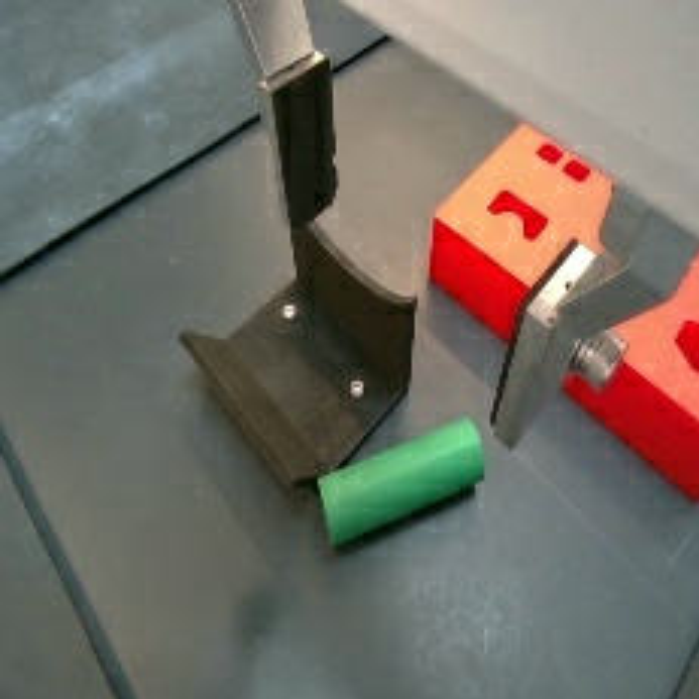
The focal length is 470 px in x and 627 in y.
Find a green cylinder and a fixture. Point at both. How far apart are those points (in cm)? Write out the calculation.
Green cylinder: pixel (403, 482), depth ≈ 28.0 cm
Fixture: pixel (313, 352), depth ≈ 34.9 cm
Gap across the image ≈ 8.8 cm
Depth gap = 34.9 - 28.0 = 6.9 cm
Straight-line distance = sqrt(gap across the image^2 + depth gap^2) = sqrt(8.8^2 + 6.9^2) = 11.2 cm
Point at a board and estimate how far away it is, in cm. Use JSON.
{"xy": [497, 252], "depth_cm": 33.6}
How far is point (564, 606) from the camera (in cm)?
27.8
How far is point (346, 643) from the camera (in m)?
0.268
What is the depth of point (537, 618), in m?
0.275
